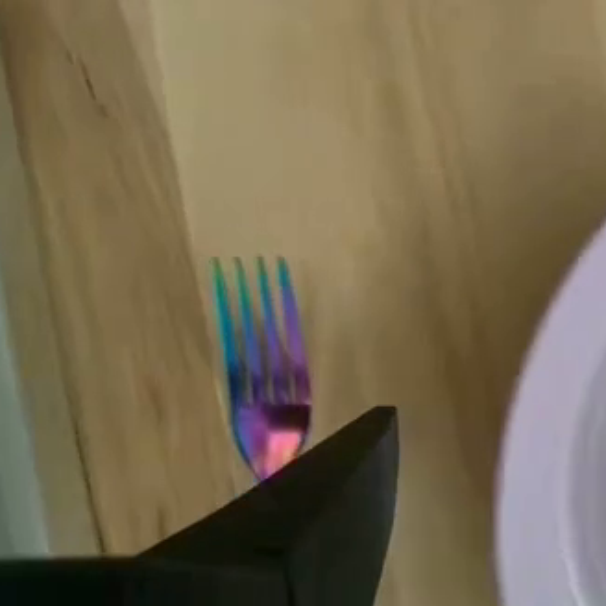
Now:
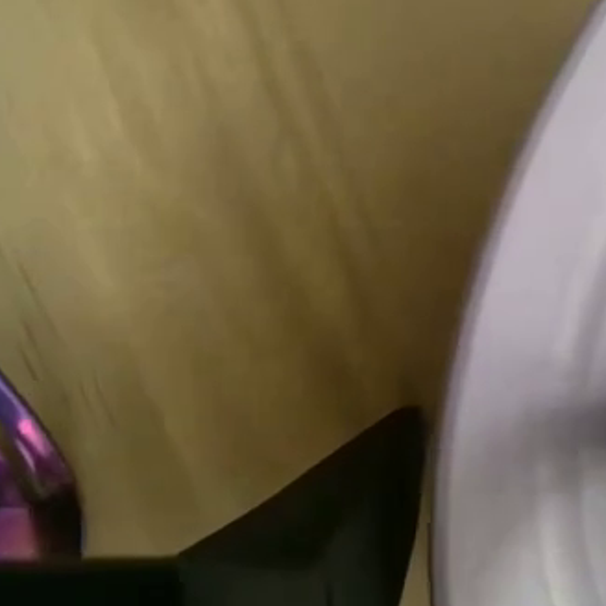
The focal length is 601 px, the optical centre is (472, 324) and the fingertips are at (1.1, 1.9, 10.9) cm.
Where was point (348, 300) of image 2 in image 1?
[461, 285]
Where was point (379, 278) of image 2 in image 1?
[481, 278]
